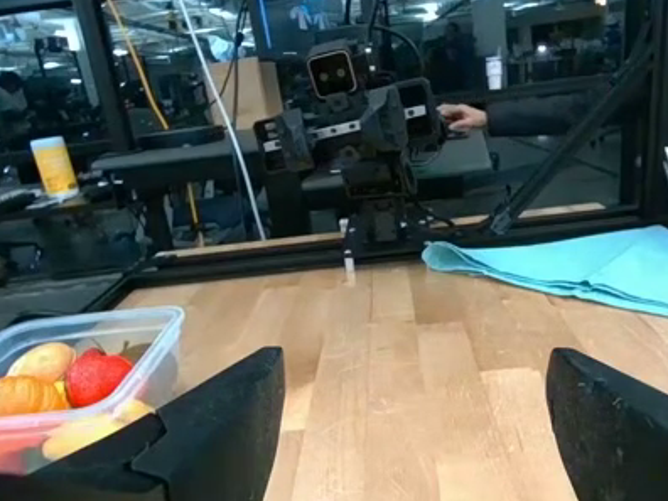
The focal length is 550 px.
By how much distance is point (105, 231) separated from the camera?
3582 mm

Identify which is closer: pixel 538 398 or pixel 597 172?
pixel 538 398

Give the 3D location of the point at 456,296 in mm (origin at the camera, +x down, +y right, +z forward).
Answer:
(51, 137, 600)

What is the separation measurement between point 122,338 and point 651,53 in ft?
2.178

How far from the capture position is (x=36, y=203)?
1919 mm

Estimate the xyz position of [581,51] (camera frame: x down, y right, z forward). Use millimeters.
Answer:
(-1203, 1495, 3253)

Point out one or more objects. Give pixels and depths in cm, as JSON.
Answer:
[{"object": "table", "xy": [407, 407], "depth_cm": 41.4}]

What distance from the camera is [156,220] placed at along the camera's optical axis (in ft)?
7.690

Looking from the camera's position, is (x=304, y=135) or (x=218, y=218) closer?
(x=304, y=135)

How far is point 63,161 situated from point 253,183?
131.5 cm

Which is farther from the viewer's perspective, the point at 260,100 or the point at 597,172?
the point at 260,100

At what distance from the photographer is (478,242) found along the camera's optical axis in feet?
2.329

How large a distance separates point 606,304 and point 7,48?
13.083 feet

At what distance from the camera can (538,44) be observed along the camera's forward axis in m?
3.219

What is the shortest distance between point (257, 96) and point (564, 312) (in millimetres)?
907

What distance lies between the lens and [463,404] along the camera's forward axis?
16.03 inches

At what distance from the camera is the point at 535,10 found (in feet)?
10.377

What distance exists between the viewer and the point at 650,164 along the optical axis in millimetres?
673
